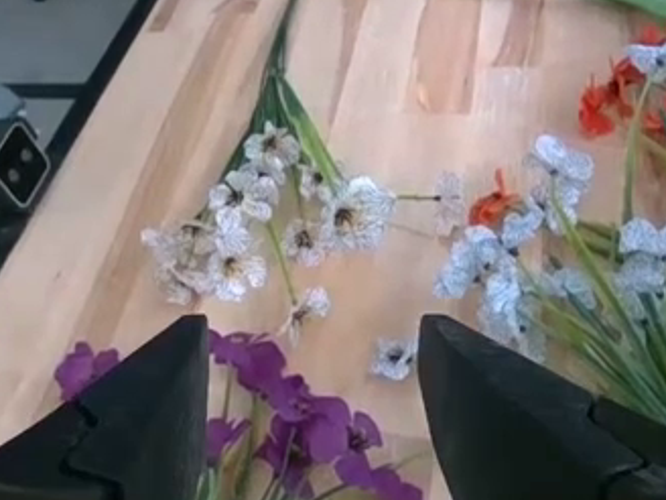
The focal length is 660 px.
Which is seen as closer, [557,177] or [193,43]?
[557,177]

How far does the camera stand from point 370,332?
343 millimetres

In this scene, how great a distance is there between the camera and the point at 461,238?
1.221 feet

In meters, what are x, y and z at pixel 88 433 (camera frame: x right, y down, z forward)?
(-0.025, 0.019, 0.065)

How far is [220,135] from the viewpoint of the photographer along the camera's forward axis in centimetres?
45.0

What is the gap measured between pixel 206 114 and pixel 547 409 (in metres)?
0.42

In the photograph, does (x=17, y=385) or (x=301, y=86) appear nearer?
(x=17, y=385)

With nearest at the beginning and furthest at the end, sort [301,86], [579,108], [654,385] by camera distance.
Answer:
[654,385]
[579,108]
[301,86]

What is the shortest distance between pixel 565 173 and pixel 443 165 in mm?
74

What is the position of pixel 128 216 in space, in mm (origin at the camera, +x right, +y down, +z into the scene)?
(-132, -22, 414)

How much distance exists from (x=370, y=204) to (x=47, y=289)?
0.740 feet

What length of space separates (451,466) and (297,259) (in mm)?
286

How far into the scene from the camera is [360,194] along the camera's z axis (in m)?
0.27

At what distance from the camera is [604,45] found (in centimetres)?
45.2

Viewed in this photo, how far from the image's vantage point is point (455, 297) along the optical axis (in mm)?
348

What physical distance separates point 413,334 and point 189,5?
1.206 ft

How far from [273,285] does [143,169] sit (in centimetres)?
14.0

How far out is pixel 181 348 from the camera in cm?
8.9

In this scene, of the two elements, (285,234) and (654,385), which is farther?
(285,234)

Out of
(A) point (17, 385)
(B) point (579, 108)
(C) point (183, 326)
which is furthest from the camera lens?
(B) point (579, 108)

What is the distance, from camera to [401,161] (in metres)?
0.41

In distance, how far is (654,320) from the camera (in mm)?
295

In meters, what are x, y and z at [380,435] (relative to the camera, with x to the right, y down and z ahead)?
(0.019, 0.078, 0.283)
